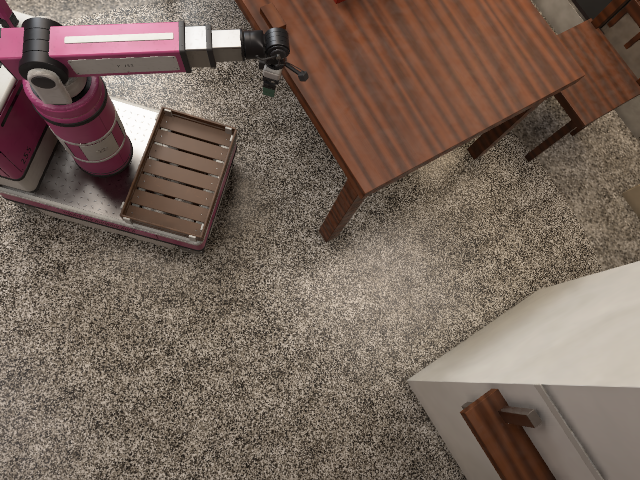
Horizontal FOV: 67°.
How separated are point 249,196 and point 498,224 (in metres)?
1.28

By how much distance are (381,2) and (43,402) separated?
2.05 metres

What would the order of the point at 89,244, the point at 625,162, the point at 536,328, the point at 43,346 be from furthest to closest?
the point at 625,162, the point at 89,244, the point at 43,346, the point at 536,328

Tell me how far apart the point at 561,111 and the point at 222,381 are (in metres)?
2.34

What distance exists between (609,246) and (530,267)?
0.49 metres

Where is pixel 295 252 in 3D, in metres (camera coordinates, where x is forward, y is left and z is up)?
(2.302, 0.116, -0.059)

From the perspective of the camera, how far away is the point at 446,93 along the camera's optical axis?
176.4 centimetres

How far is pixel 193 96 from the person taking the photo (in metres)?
2.43

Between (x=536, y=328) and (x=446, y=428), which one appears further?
(x=446, y=428)

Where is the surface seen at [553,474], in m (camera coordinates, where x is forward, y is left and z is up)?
(1.419, -0.680, -0.683)

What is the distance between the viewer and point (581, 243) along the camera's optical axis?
256.7 cm

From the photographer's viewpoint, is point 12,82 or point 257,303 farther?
point 257,303

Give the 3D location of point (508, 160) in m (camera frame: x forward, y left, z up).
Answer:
(2.630, -1.017, 0.429)

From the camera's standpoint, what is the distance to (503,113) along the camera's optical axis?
1.78m

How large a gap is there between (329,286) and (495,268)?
2.808 ft

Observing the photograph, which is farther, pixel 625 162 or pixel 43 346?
pixel 625 162

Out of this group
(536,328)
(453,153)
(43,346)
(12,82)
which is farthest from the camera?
(453,153)

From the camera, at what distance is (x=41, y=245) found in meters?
2.12

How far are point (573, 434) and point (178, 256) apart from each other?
1667 mm

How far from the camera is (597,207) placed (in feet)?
8.67

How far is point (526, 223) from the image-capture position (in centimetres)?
254.5

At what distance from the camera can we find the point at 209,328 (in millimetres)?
2147

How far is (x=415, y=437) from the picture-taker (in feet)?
7.11
